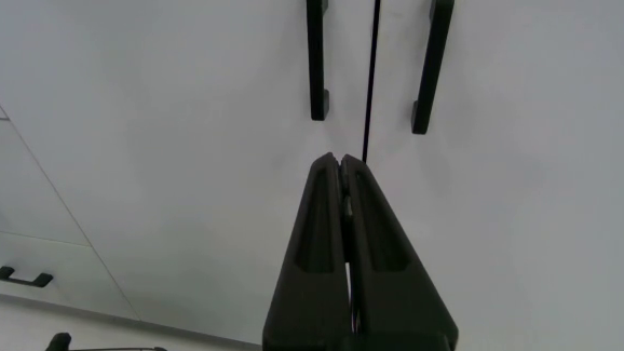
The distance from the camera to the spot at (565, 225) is 29.2 centimeters.
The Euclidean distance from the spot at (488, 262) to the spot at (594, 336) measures 18.2 centimeters.
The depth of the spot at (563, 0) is 19.0 centimeters.
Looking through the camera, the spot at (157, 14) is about 24.5 centimeters away.
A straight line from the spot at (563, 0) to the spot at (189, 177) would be 32.6 centimeters long.
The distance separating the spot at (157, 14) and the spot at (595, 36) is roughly 27.8 centimeters.
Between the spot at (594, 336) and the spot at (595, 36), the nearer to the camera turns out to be the spot at (595, 36).
